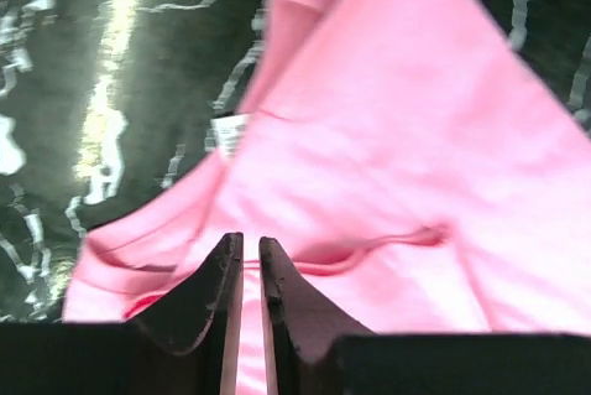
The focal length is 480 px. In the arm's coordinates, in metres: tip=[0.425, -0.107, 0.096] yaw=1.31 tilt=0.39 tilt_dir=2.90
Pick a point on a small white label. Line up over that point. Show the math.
Small white label: pixel (228, 128)
Going straight down, the gripper lands at: (253, 145)
Error right in the picture ~ -0.011 m
Error up in the picture ~ 0.007 m
Picture right, in the arm's axes = (cos(yaw), sin(yaw)) = (cos(1.31), sin(1.31)) = (0.258, 0.966)
Picture up, in the arm's axes = (-sin(yaw), cos(yaw)) = (-0.966, 0.258)
Move = error right * picture right + error up * picture up = -0.011 * (0.258, 0.966) + 0.007 * (-0.966, 0.258) = (-0.010, -0.009) m
New position = tip + move = (0.425, -0.107) + (-0.010, -0.009) = (0.415, -0.116) m
Length of the move = sqrt((-0.010)**2 + (-0.009)**2) = 0.013 m
Lined up before the move (within 0.02 m)? 0.013 < 0.02, so yes
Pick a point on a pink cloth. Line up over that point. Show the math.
Pink cloth: pixel (420, 175)
Going straight down, the gripper lands at: (253, 145)
Error right in the picture ~ 0.078 m
Error up in the picture ~ -0.013 m
Picture right, in the arm's axes = (cos(yaw), sin(yaw)) = (cos(1.31), sin(1.31)) = (0.258, 0.966)
Picture up, in the arm's axes = (-sin(yaw), cos(yaw)) = (-0.966, 0.258)
Move = error right * picture right + error up * picture up = 0.078 * (0.258, 0.966) + (-0.013) * (-0.966, 0.258) = (0.033, 0.072) m
New position = tip + move = (0.425, -0.107) + (0.033, 0.072) = (0.458, -0.035) m
Length of the move = sqrt(0.033**2 + 0.072**2) = 0.079 m
Lined up before the move (within 0.02 m)? 0.079 >= 0.02, so no
